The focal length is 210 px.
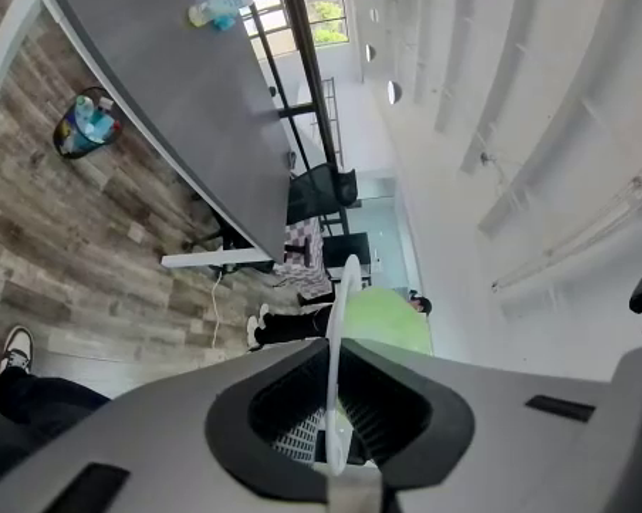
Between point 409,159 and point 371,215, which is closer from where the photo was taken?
point 409,159

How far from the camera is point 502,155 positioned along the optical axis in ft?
7.792

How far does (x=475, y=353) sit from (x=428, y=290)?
134.7 cm

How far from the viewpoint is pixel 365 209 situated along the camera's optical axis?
4.812 metres

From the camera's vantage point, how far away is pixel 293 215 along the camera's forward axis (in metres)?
1.549

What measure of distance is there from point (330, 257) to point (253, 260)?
116.3cm

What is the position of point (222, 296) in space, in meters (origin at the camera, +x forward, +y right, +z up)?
(1.546, -0.738, -0.306)

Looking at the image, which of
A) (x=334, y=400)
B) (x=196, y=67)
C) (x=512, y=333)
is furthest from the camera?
(x=512, y=333)

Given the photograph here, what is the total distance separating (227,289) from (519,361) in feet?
12.581

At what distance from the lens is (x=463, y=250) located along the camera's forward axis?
3.451m

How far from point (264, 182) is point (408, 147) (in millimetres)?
4581

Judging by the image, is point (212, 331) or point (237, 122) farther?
point (212, 331)

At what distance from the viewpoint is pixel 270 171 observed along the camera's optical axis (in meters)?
0.880

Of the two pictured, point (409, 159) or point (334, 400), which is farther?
point (409, 159)

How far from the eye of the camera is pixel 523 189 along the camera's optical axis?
2121 mm

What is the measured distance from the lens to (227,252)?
0.955 meters

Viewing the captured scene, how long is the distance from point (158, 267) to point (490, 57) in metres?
4.516

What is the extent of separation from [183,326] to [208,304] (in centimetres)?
25.8

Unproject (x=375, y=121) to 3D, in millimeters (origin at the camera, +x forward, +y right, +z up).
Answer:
(4819, 1402, 3517)

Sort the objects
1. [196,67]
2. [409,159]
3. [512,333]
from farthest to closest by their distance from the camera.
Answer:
[409,159] → [512,333] → [196,67]

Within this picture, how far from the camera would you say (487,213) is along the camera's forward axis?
9.252ft

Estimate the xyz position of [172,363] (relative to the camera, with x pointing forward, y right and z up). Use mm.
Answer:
(1003, -805, -591)

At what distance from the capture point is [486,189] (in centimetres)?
286.8
